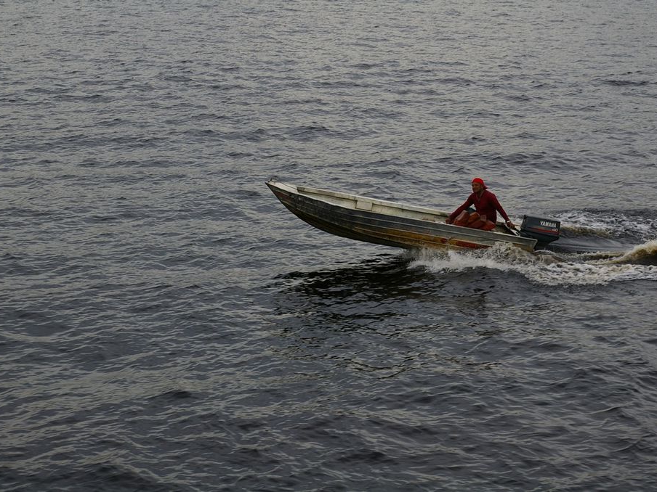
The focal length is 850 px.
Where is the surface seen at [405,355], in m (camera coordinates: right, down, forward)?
(1.72, 2.46, 19.10)

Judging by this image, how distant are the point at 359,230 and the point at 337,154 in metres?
10.9

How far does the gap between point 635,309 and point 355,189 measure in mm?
11535

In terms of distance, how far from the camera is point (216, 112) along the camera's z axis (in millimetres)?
38746

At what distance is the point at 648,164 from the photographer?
1270 inches

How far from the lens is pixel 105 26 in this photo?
5692 centimetres

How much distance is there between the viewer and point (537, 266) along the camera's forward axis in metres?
23.1

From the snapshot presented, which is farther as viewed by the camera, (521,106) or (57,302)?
(521,106)

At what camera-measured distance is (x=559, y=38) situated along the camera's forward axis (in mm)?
55325

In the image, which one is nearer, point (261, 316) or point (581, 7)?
point (261, 316)

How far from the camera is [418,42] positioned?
54630mm

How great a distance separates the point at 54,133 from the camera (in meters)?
35.0

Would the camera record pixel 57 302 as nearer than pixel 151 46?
Yes

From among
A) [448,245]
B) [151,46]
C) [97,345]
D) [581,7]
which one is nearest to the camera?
[97,345]

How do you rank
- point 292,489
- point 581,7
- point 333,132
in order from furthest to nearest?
point 581,7 > point 333,132 > point 292,489

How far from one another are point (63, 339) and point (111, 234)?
6.51 metres

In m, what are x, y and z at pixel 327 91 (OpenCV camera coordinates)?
(-0.05, -7.76, 42.72)

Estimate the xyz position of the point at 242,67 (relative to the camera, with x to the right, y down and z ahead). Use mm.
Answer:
(-4769, -9919, 47058)

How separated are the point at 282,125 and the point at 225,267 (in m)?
14.6

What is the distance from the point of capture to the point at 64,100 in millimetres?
39614

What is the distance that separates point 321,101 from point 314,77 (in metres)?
4.87

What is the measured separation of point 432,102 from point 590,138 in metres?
8.36

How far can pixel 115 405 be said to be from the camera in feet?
56.6
